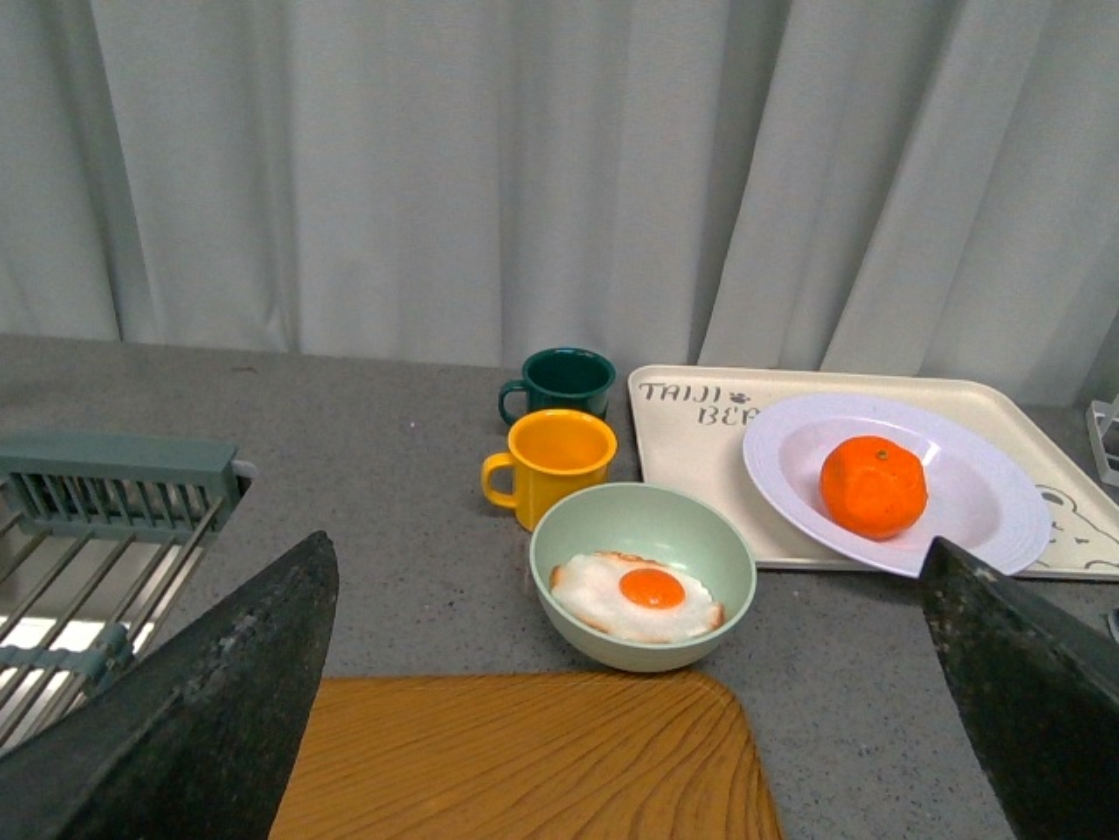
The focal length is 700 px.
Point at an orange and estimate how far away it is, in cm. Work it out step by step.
Location: (873, 485)
Opposite edges: (851, 530), (895, 442)
Apparent span = sqrt((895 - 851)^2 + (530 - 442)^2) = 98 px
Physical span ≈ 7.5 cm
Depth = focal length * physical span / apparent span = 700 * 7.5 / 98 = 53.6 cm
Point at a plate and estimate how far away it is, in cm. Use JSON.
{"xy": [979, 510], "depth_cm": 55.0}
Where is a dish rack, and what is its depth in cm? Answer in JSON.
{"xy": [90, 541], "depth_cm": 57.9}
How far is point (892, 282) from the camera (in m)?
0.641
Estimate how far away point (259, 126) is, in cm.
61.3
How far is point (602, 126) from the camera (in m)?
0.587
